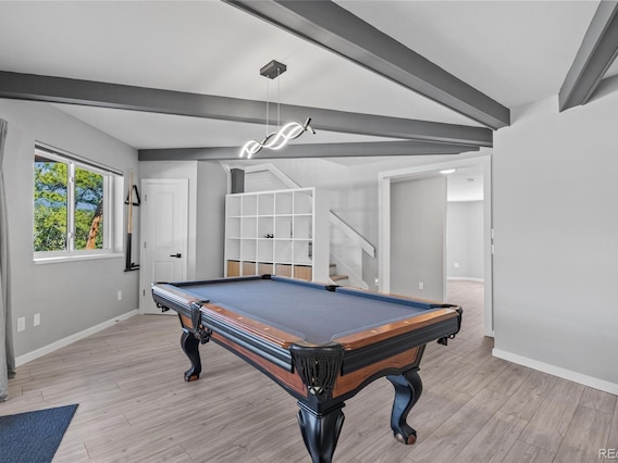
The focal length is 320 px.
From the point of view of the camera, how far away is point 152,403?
7.67 feet

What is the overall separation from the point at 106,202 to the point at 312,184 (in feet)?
10.9

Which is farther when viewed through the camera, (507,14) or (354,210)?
(354,210)

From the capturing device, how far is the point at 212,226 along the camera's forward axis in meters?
5.29

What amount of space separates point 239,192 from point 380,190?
7.84ft

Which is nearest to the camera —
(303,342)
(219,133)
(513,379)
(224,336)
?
(303,342)

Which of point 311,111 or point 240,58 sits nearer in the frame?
point 240,58

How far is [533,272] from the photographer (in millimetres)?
2919

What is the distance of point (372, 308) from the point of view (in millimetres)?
2103

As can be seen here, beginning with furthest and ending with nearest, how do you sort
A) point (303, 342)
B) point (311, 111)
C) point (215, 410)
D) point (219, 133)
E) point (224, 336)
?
point (219, 133) → point (311, 111) → point (215, 410) → point (224, 336) → point (303, 342)

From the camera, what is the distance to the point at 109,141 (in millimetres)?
4251

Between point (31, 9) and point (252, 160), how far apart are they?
3679 mm

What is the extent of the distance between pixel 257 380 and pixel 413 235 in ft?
12.6

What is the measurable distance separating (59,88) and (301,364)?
2987 mm

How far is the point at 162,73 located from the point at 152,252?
3.06 meters

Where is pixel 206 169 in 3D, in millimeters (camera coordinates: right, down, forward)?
(-1615, -988, 5140)

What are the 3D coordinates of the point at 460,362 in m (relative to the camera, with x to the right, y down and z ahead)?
(1.48, 1.27, 3.07)

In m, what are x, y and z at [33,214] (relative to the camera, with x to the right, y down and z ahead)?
(-2.64, -0.16, 3.18)

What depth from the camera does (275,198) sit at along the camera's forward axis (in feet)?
16.4

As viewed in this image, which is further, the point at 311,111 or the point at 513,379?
the point at 311,111

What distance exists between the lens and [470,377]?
108 inches

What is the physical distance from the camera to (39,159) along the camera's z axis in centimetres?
343

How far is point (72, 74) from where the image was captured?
2.63 metres
